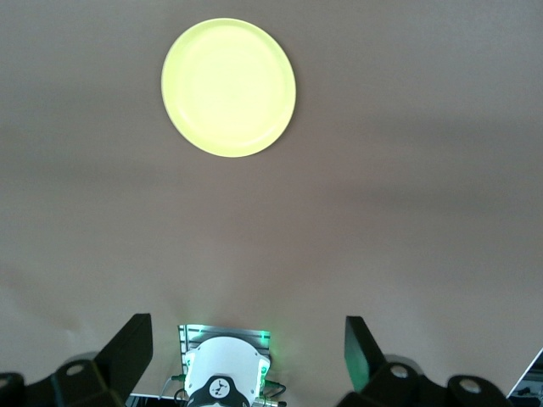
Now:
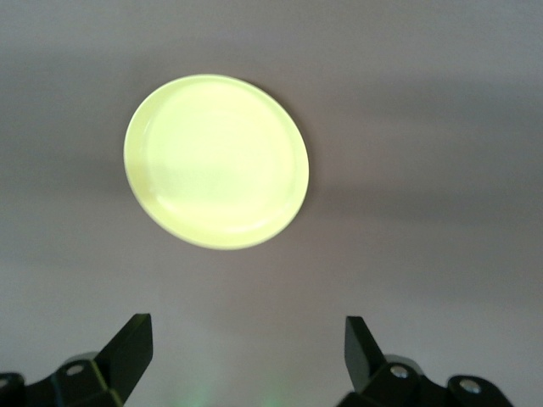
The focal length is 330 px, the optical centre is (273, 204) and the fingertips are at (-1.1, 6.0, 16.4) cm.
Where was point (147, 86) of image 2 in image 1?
[181, 26]
